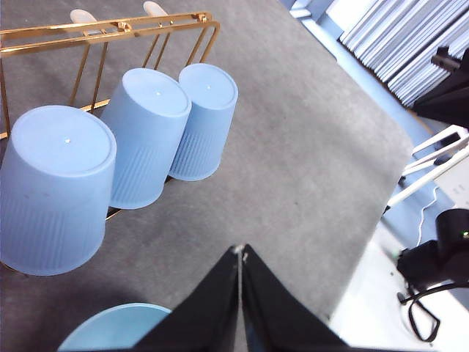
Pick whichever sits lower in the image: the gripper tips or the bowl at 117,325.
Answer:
the bowl at 117,325
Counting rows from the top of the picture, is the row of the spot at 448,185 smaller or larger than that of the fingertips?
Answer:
smaller
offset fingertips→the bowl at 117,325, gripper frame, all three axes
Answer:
97 mm to the left, then 132 mm down, then 101 mm forward
